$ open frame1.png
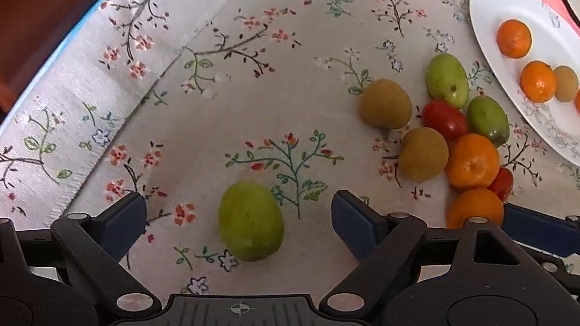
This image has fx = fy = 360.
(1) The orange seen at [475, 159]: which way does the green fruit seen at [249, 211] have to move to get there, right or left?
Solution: right
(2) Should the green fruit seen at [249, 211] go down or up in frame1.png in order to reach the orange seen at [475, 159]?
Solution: up
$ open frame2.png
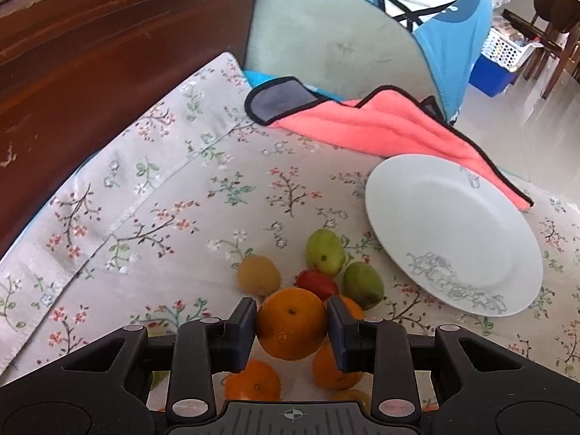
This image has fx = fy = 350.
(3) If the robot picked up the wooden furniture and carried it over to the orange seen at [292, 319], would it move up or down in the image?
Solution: down
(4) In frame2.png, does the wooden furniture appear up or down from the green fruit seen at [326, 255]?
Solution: up
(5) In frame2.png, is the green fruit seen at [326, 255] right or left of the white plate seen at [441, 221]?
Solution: left
